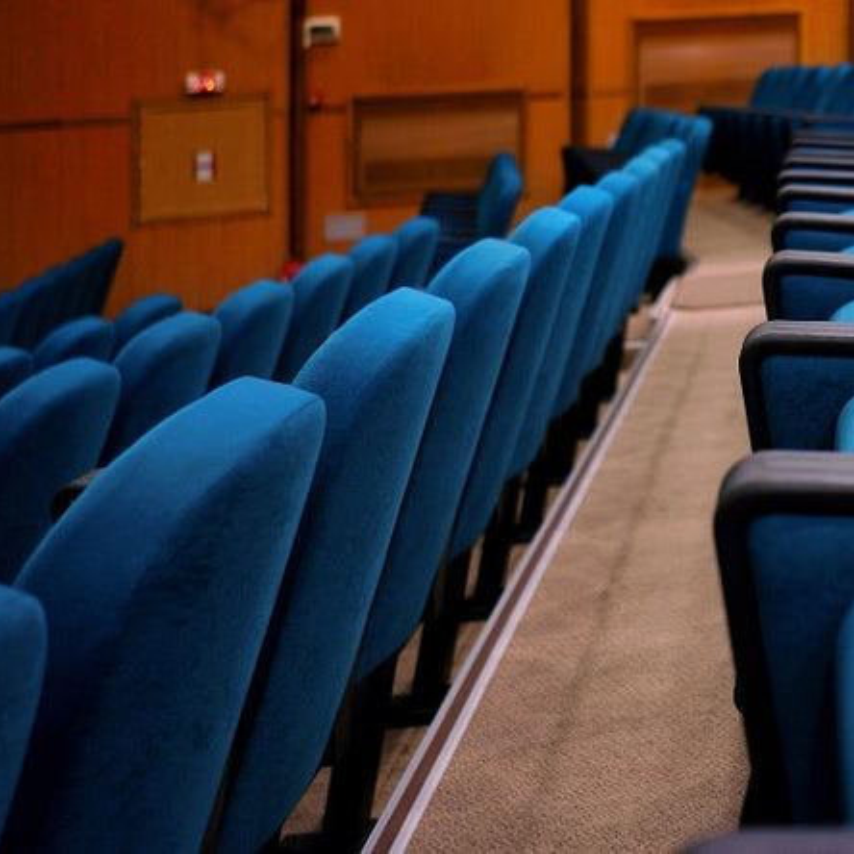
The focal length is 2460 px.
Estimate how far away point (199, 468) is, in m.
2.097
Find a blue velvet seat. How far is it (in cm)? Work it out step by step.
Pixel: (427, 501)
Edges: (337, 828), (501, 243)
Size in pixels = √((501 − 337)² + (828 − 243)²) = 608 px
Actual size ≈ 75.6 cm
Distance = focal length × actual size / size in pixels = 2460 × 75.6 / 608 = 305.9 cm
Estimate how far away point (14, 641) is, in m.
1.854
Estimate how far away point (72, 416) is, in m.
3.267
